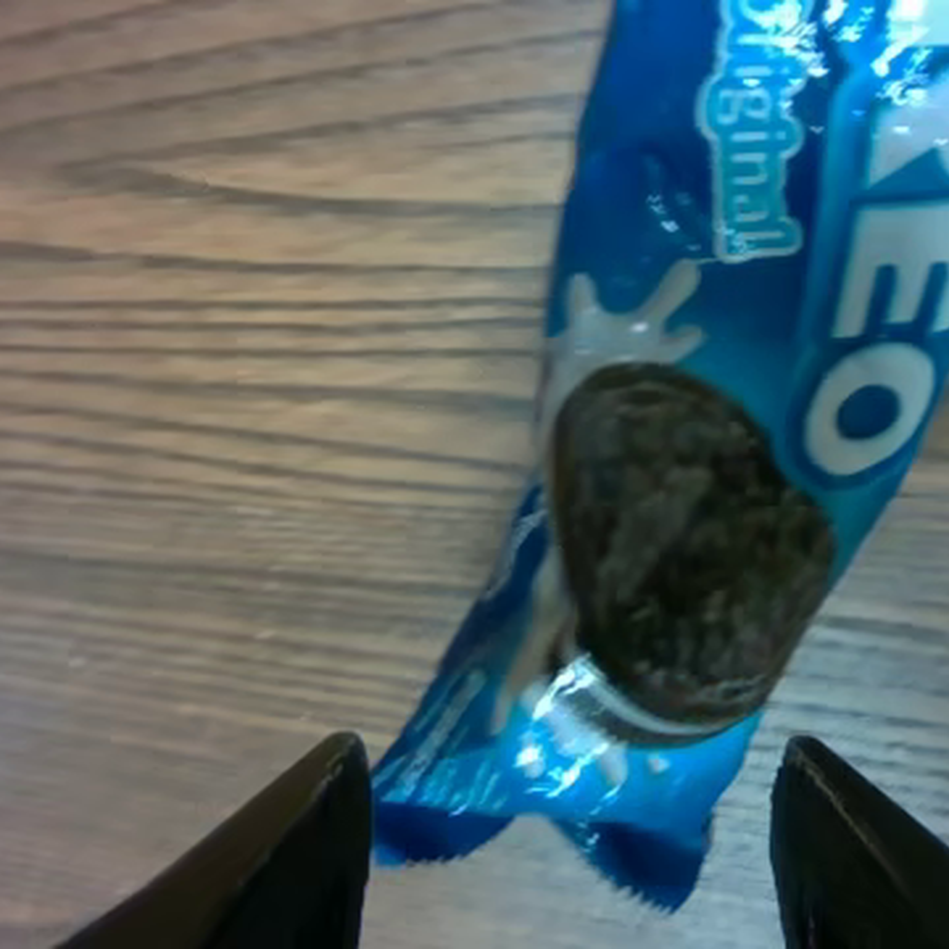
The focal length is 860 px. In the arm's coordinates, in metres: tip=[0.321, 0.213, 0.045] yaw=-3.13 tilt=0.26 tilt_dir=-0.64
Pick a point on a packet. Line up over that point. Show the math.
Packet: at (805, 127)
Spot straight below the gripper: (590, 715)
Gap right in the picture: about 0.021 m
Gap up in the picture: about 0.070 m
Picture right, in the arm's axes = (cos(yaw), sin(yaw)) = (cos(-3.13), sin(-3.13)) = (-1.000, -0.012)
Picture up, in the arm's axes = (-sin(yaw), cos(yaw)) = (0.012, -1.000)
Move = gap right * picture right + gap up * picture up = 0.021 * (-1.000, -0.012) + 0.070 * (0.012, -1.000) = (-0.020, -0.070) m
Target = tip + move = (0.321, 0.213) + (-0.020, -0.070) = (0.301, 0.143) m
Length of the move = sqrt((-0.020)^2 + (-0.070)^2) = 0.073 m
Lined up already (within 0.02 m)? 0.073 >= 0.02, so no
